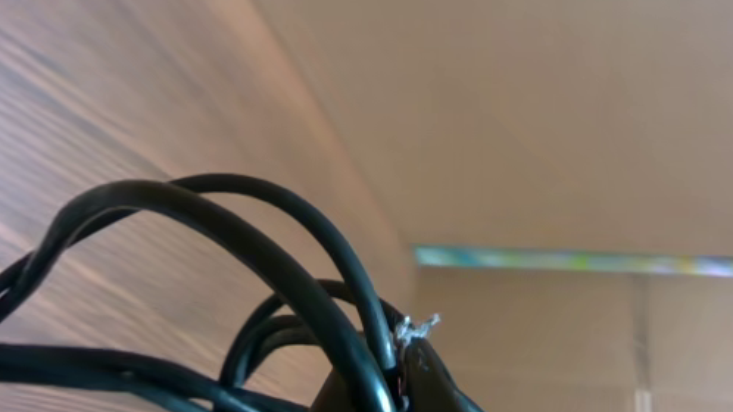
Out of pixel [189, 322] and pixel [676, 398], closest to the camera is pixel [189, 322].
Along the camera's viewing axis, pixel [620, 8] is 476 mm out.
In this image, the depth of pixel [25, 339] is roughly 373 mm.
The distance between the lens and pixel [535, 53] is 552 mm.
The distance separating pixel [180, 350] and pixel [25, 339] is roughly 147 mm.
From the camera, pixel [180, 350] is more distant than pixel [5, 158] by 135 mm.
The 3D distance between pixel [676, 398] and pixel [5, 158] comes to 897 mm.
